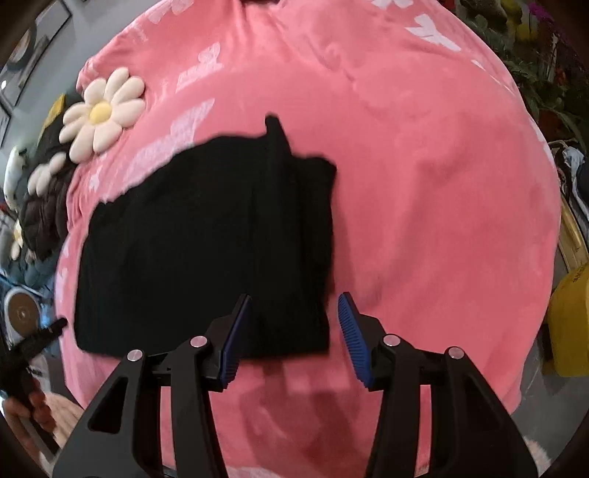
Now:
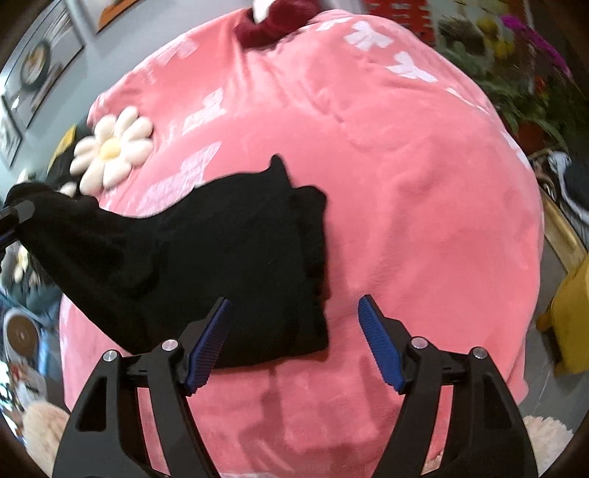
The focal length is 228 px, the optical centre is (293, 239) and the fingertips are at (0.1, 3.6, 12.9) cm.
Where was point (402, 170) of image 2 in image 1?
[423, 144]
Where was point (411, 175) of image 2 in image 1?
[432, 151]
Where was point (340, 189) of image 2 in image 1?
[351, 159]
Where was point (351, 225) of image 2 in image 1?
[363, 205]
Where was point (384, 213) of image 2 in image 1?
[401, 194]
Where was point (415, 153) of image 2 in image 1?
[438, 127]
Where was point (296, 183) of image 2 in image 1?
[301, 150]
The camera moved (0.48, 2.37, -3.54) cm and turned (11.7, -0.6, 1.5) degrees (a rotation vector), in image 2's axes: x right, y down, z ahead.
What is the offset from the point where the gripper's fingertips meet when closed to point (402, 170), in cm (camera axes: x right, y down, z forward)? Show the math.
Same point in image 1: (423, 144)
Lens distortion: too large to triangulate
Estimated depth ≈ 25.6 cm
Right of the camera ≈ 13.9 cm
Down from the camera ≈ -8.7 cm
From the fingertips = (right, down, depth) - fingertips = (13.9, -8.7, 25.6) - (0.1, 3.6, 12.9) = (13.8, -12.3, 12.7) cm
Between the fingers? no
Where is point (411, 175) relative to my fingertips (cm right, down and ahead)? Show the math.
Same point in image 1: (432, 151)
Lens distortion: too large to triangulate
Estimated depth ≈ 24.4 cm
Right of the camera ≈ 14.4 cm
Down from the camera ≈ -7.8 cm
From the fingertips = (right, down, depth) - fingertips = (14.4, -7.8, 24.4) - (0.1, 3.6, 12.9) = (14.3, -11.4, 11.5) cm
Between the fingers? no
